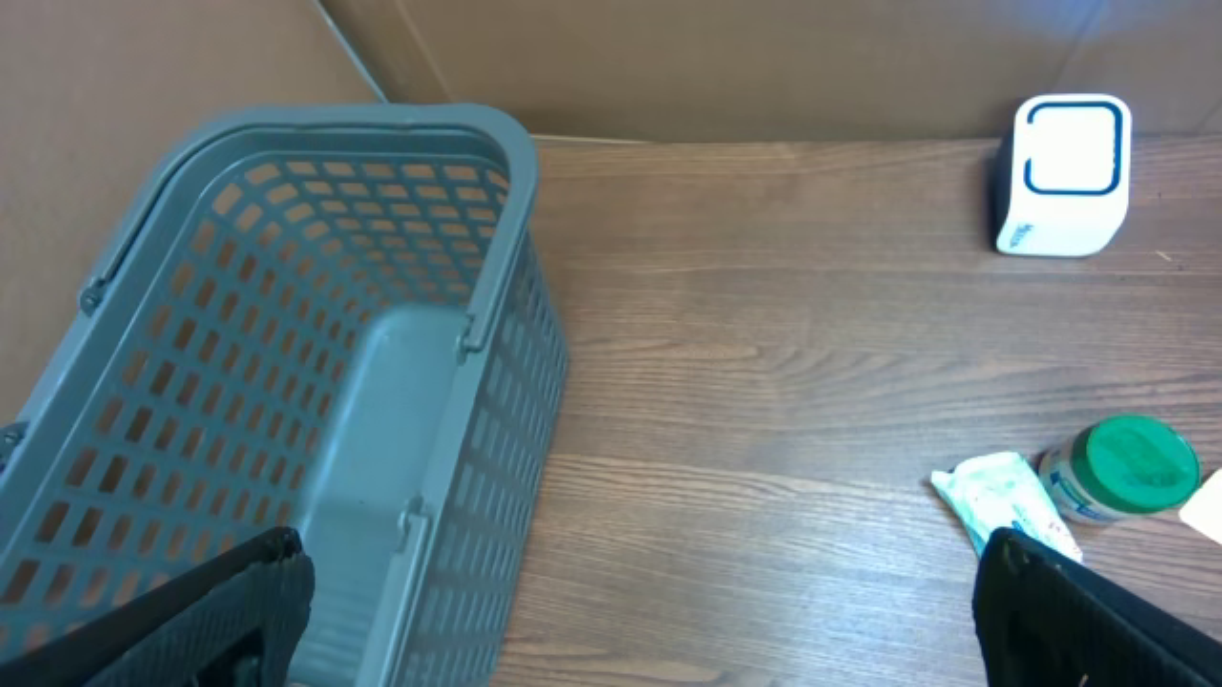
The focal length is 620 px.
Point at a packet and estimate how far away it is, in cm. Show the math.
Location: (995, 495)
Edge pixels: (972, 539), (1044, 492)
Size in pixels = sqrt((1044 - 972)^2 + (539 - 492)^2) = 86 px
Physical size: about 6.4 cm
Distance = focal length * physical size / size in pixels = 620 * 6.4 / 86 = 46.1 cm
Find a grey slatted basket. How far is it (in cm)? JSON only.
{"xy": [302, 378], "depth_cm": 58.9}
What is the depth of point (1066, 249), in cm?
56.5
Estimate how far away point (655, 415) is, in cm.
59.3
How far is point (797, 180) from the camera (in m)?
0.67
